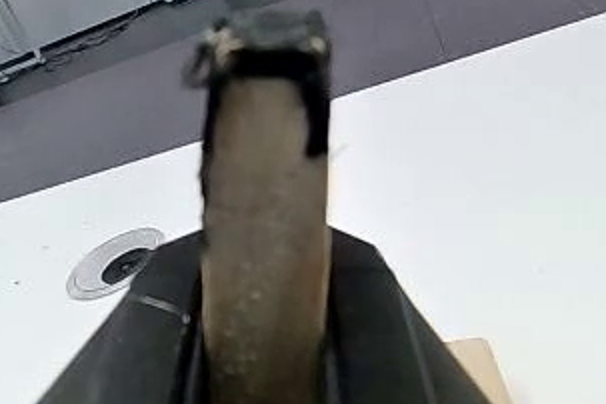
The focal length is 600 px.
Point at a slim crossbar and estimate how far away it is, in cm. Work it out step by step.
Pixel: (269, 189)
Opposite edges: (203, 328), (325, 327)
Span in the image = √((325 - 203)² + (328 - 327)²) = 122 px
True span ≈ 1.3 cm
Distance from the camera = focal length · true span / span in the image = 600 · 1.3 / 122 = 6.4 cm
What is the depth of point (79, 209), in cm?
40.2
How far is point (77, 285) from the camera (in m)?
0.317
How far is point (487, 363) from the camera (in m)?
0.163
